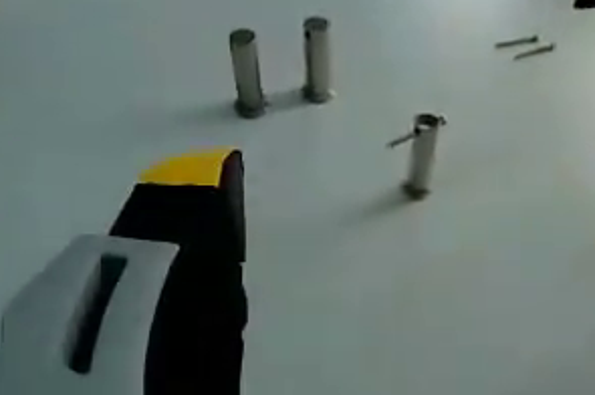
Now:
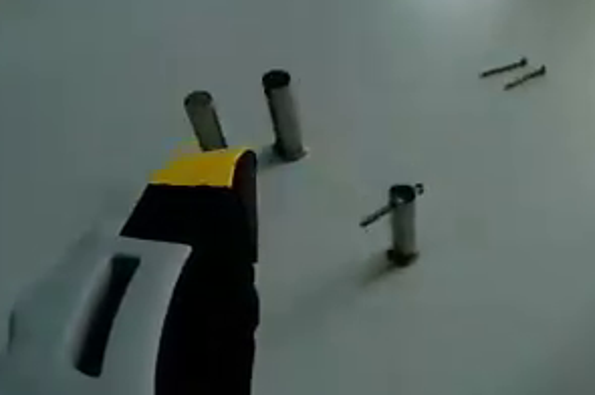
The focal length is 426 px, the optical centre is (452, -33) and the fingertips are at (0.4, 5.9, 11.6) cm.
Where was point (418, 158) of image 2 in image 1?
[436, 107]
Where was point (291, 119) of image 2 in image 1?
[323, 64]
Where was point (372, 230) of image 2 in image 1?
[397, 152]
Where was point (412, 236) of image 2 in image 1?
[432, 165]
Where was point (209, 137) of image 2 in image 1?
[247, 72]
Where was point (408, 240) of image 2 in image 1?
[427, 171]
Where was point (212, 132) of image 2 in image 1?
[250, 71]
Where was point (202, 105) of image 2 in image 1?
[244, 44]
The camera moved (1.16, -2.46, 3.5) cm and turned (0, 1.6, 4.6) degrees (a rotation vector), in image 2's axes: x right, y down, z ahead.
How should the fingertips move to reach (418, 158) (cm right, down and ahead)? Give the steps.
Same point in image 1: (436, 107)
Lens distortion: too large to triangulate
Estimated depth ≈ 28.2 cm
Right of the camera ≈ -2.4 cm
Down from the camera ≈ 13.6 cm
Offset = (right, down, depth) − fingertips = (-2.4, 13.6, 28.2) − (0.4, 5.9, 11.6) = (-2.8, 7.7, 16.6) cm
If I closed now, would that point be between the fingertips? no
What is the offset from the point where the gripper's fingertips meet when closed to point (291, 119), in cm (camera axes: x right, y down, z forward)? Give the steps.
Same point in image 1: (323, 64)
Lens distortion: too large to triangulate
Estimated depth ≈ 25.4 cm
Right of the camera ≈ -10.6 cm
Down from the camera ≈ 10.1 cm
Offset = (right, down, depth) − fingertips = (-10.6, 10.1, 25.4) − (0.4, 5.9, 11.6) = (-11.0, 4.2, 13.8) cm
If I closed now, would that point be between the fingertips? no
